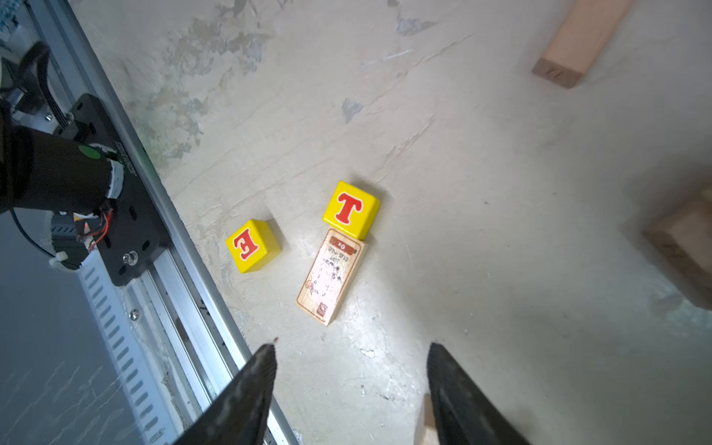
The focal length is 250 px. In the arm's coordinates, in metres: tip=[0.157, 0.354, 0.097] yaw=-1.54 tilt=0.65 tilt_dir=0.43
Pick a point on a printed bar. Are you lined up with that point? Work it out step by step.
Printed bar: pixel (331, 275)
Going straight down, the gripper lands at: (383, 311)
Error right in the image ≈ -0.034 m
Error up in the image ≈ 0.023 m
Image right, in the arm's axes = (cos(yaw), sin(yaw)) = (cos(-1.54), sin(-1.54)) = (0.031, -1.000)
Image up, in the arm's axes = (-sin(yaw), cos(yaw)) = (1.000, 0.031)
Move = error right × image right + error up × image up = -0.034 × (0.031, -1.000) + 0.023 × (1.000, 0.031) = (0.022, 0.035) m
New position = tip + move = (0.157, 0.354) + (0.022, 0.035) = (0.179, 0.389) m
Length of the move = √(0.022² + 0.035²) = 0.041 m
Lined up (within 0.02 m)? 0.041 ≥ 0.02, so no
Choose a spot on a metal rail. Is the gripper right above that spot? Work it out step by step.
Metal rail: pixel (184, 247)
Going straight down, the gripper lands at: (383, 311)
Error right in the image ≈ -0.183 m
Error up in the image ≈ 0.043 m
Image right, in the arm's axes = (cos(yaw), sin(yaw)) = (cos(-1.54), sin(-1.54)) = (0.031, -1.000)
Image up, in the arm's axes = (-sin(yaw), cos(yaw)) = (1.000, 0.031)
Move = error right × image right + error up × image up = -0.183 × (0.031, -1.000) + 0.043 × (1.000, 0.031) = (0.037, 0.184) m
New position = tip + move = (0.157, 0.354) + (0.037, 0.184) = (0.194, 0.538) m
Length of the move = √(0.037² + 0.184²) = 0.188 m
Lined up (within 0.02 m)? 0.188 ≥ 0.02, so no
